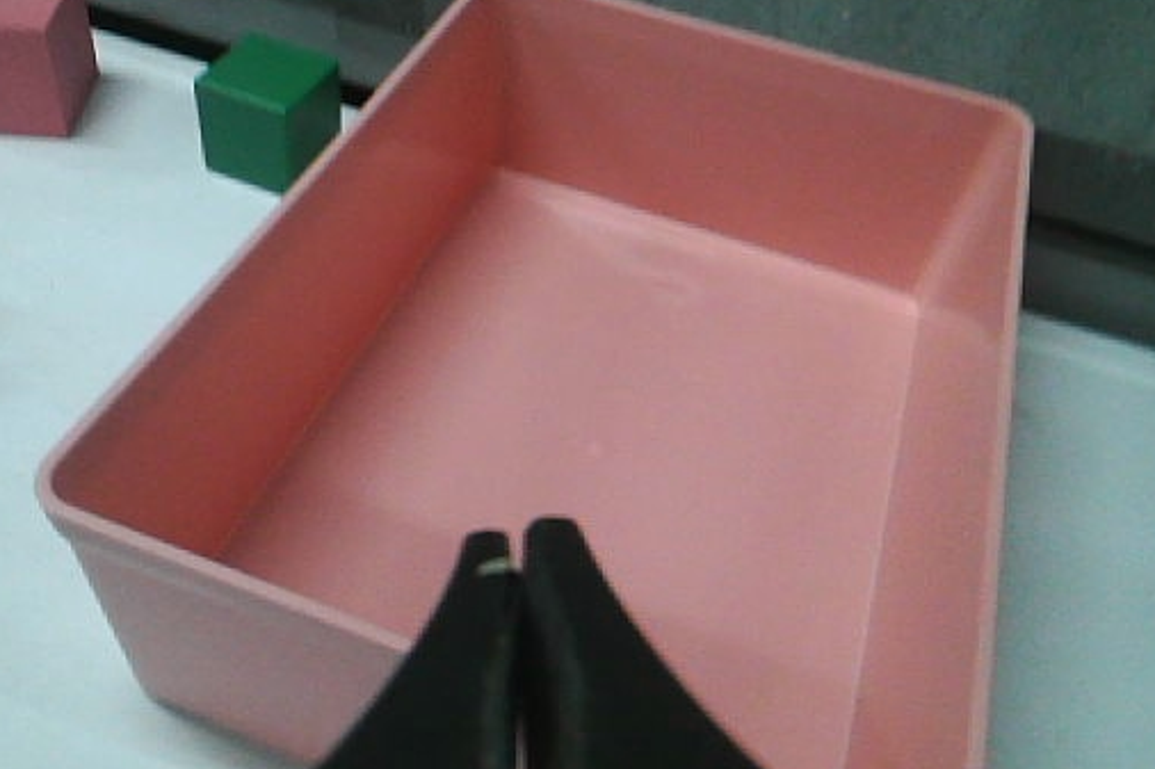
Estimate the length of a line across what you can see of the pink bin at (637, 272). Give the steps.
True size ~ 24.3 cm
Edges: (175, 323), (1002, 472)
Apparent size = sqrt((1002 - 175)**2 + (472 - 323)**2) = 840 px
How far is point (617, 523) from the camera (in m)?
0.415
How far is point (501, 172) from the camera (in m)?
0.560
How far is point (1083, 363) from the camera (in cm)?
51.1
